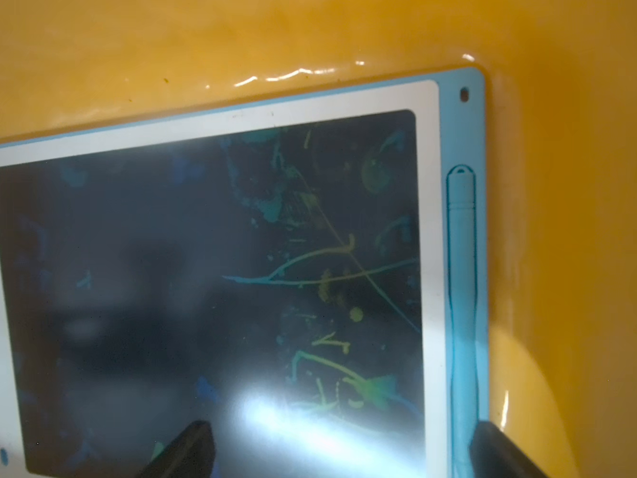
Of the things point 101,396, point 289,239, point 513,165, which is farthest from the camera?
point 101,396

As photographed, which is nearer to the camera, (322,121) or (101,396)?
(322,121)

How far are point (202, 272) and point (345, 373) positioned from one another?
66mm

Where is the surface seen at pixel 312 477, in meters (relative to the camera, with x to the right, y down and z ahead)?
(-0.002, 0.083, 0.117)

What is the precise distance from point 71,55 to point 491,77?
0.163m

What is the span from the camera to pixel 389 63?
0.341ft

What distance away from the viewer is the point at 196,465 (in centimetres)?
8.9

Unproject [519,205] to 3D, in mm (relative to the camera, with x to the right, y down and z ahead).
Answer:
(61, -10, 93)

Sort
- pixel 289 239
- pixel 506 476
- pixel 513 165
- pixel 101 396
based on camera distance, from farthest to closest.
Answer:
1. pixel 101 396
2. pixel 289 239
3. pixel 513 165
4. pixel 506 476

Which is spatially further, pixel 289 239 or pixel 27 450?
pixel 27 450

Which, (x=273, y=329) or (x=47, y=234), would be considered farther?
(x=47, y=234)

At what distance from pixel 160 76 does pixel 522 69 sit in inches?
5.01

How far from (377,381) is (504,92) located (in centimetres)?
9.5

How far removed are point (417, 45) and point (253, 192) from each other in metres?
0.071

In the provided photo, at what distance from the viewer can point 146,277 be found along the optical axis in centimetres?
13.9

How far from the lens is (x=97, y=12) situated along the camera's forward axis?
0.457ft

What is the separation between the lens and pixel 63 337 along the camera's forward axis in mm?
156

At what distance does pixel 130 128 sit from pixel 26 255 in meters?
0.079

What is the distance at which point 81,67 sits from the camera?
14.5 cm

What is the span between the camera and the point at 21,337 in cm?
16.5

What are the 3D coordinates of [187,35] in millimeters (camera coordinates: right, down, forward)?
(-48, -70, 127)

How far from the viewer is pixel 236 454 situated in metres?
0.128

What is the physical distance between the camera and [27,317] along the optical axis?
163 millimetres
